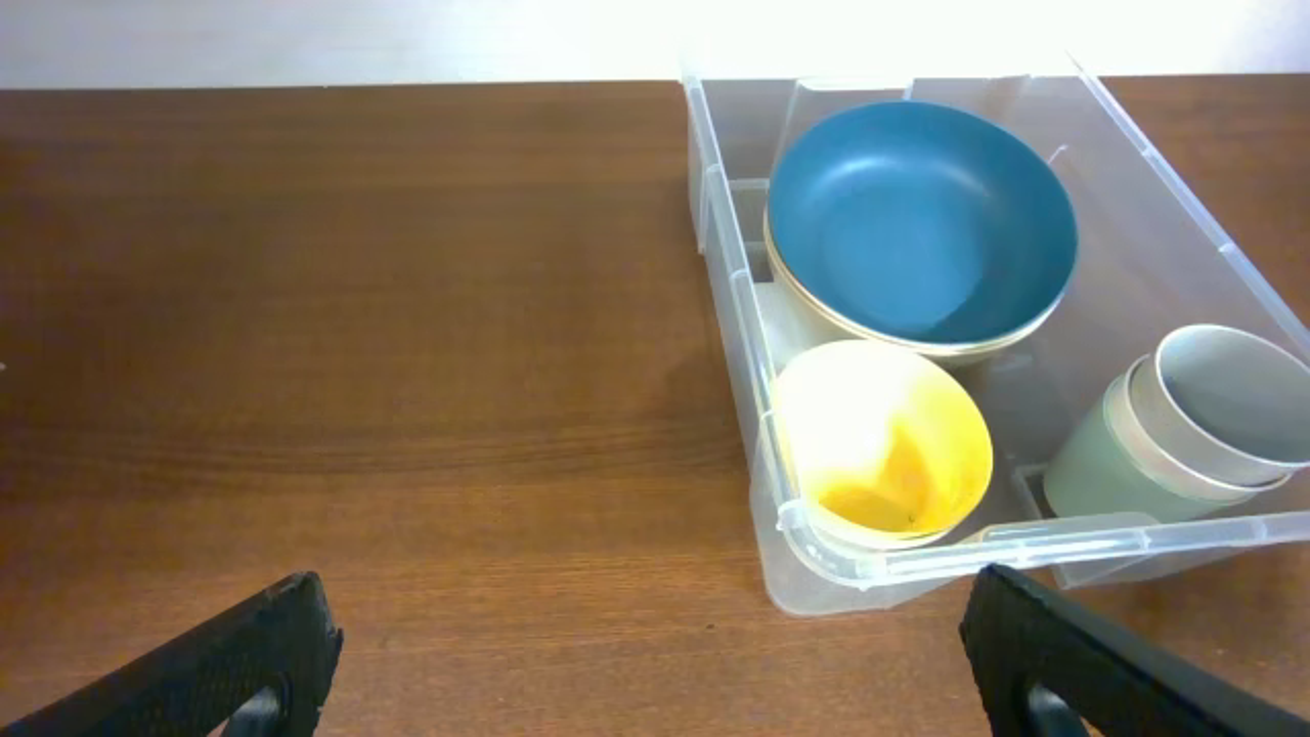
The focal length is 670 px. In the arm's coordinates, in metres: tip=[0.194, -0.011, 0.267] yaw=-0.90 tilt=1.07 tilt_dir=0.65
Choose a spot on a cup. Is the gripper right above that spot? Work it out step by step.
Cup: at (1220, 385)
Going straight down, the gripper lands: below the picture
Offset right in the picture ~ 0.291 m
Offset up in the picture ~ 0.160 m
Picture right, in the arm's axes = (cos(yaw), sin(yaw)) = (cos(-0.90), sin(-0.90)) = (0.622, -0.783)
Picture up, in the arm's axes = (-sin(yaw), cos(yaw)) = (0.783, 0.622)
Move = offset right * picture right + offset up * picture up = 0.291 * (0.622, -0.783) + 0.160 * (0.783, 0.622) = (0.306, -0.128) m
Goal = tip + move = (0.194, -0.011) + (0.306, -0.128) = (0.500, -0.139) m
Length of the move = sqrt(0.306**2 + (-0.128)**2) = 0.332 m
Lined up (within 0.02 m)? 0.332 >= 0.02, so no
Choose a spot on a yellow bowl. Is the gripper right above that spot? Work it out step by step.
Yellow bowl: at (885, 441)
Going straight down, the gripper lands: below the picture
Offset right in the picture ~ 0.150 m
Offset up in the picture ~ 0.172 m
Picture right, in the arm's axes = (cos(yaw), sin(yaw)) = (cos(-0.90), sin(-0.90)) = (0.622, -0.783)
Picture up, in the arm's axes = (-sin(yaw), cos(yaw)) = (0.783, 0.622)
Move = offset right * picture right + offset up * picture up = 0.150 * (0.622, -0.783) + 0.172 * (0.783, 0.622) = (0.228, -0.010) m
Goal = tip + move = (0.194, -0.011) + (0.228, -0.010) = (0.422, -0.021) m
Length of the move = sqrt(0.228**2 + (-0.010)**2) = 0.228 m
Lined up (within 0.02 m)? 0.228 >= 0.02, so no
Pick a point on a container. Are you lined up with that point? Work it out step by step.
Container: at (1167, 277)
Going straight down, the gripper lands: below the picture
Offset right in the picture ~ 0.309 m
Offset up in the picture ~ 0.244 m
Picture right, in the arm's axes = (cos(yaw), sin(yaw)) = (cos(-0.90), sin(-0.90)) = (0.622, -0.783)
Picture up, in the arm's axes = (-sin(yaw), cos(yaw)) = (0.783, 0.622)
Move = offset right * picture right + offset up * picture up = 0.309 * (0.622, -0.783) + 0.244 * (0.783, 0.622) = (0.383, -0.090) m
Goal = tip + move = (0.194, -0.011) + (0.383, -0.090) = (0.577, -0.101) m
Length of the move = sqrt(0.383**2 + (-0.090)**2) = 0.393 m
Lined up (within 0.02 m)? 0.393 >= 0.02, so no
